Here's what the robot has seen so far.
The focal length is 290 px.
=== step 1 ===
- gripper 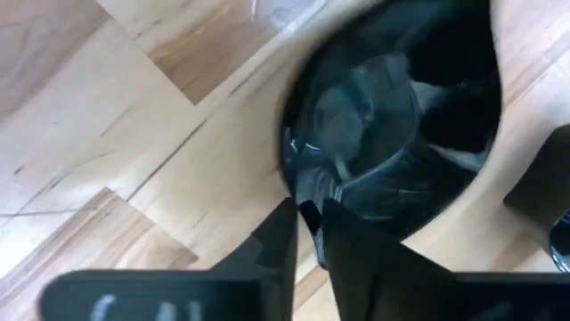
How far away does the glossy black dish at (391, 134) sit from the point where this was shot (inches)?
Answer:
Maybe 4.8 in.
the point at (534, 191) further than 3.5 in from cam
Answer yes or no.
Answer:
yes
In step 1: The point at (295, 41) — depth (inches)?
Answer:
That's 4.2 in.
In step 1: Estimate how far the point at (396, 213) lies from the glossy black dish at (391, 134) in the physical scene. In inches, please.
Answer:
About 1.4 in, straight-line.
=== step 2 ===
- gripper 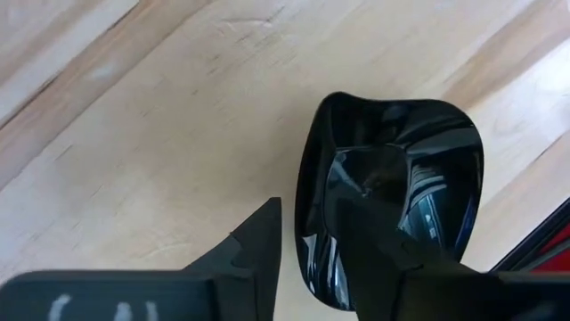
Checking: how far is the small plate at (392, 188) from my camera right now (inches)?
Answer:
About 4.4 in from the camera.
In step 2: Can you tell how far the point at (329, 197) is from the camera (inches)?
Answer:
Its depth is about 4.4 in.
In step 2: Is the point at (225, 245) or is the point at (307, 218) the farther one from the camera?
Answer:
That's the point at (307, 218).
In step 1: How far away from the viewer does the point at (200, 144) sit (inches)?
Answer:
4.2 in, roughly.
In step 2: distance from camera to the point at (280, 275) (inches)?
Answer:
Around 5.7 in.
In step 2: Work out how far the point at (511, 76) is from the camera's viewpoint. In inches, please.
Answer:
It's about 6.1 in away.
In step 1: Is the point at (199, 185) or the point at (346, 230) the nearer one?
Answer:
The point at (346, 230), by the look of it.
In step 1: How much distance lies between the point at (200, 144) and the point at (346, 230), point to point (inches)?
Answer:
It's about 2.4 in.
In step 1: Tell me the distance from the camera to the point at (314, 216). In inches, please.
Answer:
About 4.4 in.
